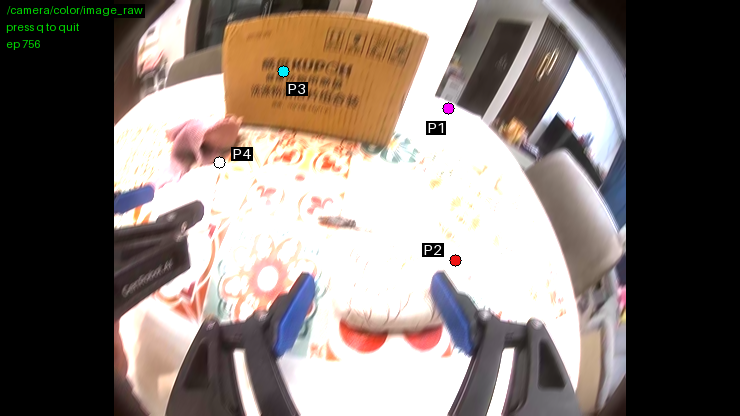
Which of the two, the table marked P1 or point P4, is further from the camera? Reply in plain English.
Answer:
Of the table marked P1 and point P4, the more distant from the viewpoint is the table marked P1.
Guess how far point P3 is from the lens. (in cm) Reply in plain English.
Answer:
By my estimate, point P3 is 14.9 cm from the camera.
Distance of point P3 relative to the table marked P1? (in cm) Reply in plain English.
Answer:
Measured in 3D, the distance from the table marked P1 to point P3 is 46.6 cm.
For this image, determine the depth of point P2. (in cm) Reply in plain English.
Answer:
The range from the camera to point P2 is 14.5 cm.
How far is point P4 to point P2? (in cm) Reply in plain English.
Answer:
The distance separating point P4 and point P2 is roughly 25.4 cm.
